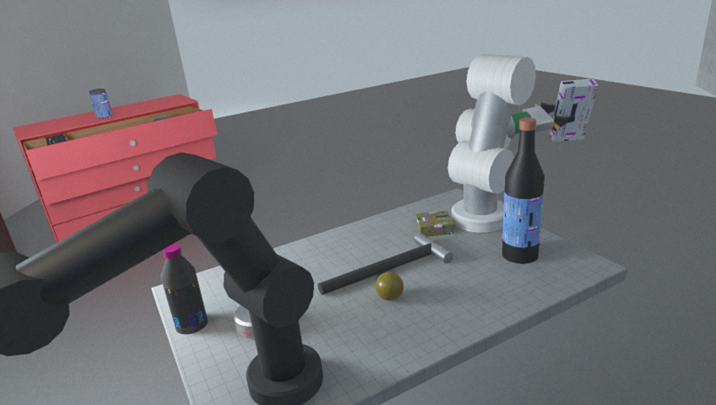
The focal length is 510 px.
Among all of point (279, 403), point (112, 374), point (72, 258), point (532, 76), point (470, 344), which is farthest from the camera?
point (112, 374)

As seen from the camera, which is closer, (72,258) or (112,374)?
(72,258)

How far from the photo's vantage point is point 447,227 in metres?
1.201

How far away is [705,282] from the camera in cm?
208.8

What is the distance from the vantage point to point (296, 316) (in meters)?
0.722

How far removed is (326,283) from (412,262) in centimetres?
20.6

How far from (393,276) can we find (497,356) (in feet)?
3.329

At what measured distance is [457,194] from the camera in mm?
1413

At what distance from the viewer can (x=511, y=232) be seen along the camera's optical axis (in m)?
1.052

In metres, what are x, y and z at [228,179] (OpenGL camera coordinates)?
(-0.150, 0.027, -0.586)

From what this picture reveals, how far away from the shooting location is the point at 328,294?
102.4 cm

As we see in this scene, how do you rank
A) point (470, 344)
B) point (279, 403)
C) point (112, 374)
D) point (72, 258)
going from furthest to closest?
point (112, 374) → point (470, 344) → point (279, 403) → point (72, 258)

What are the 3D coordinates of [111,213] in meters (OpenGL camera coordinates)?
(-0.290, -0.013, -0.597)

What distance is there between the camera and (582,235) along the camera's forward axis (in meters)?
2.507

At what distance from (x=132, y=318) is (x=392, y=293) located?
1.634 metres

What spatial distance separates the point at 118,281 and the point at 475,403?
1780 millimetres

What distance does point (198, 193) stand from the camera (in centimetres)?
56.3

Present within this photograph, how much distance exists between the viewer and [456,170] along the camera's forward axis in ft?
3.912

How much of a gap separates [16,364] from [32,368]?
0.083 metres

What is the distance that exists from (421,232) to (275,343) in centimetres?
55.5

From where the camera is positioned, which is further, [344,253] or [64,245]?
[344,253]

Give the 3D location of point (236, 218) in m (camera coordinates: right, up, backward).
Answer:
(-0.145, -0.020, -0.608)

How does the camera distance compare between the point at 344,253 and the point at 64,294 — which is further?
the point at 344,253
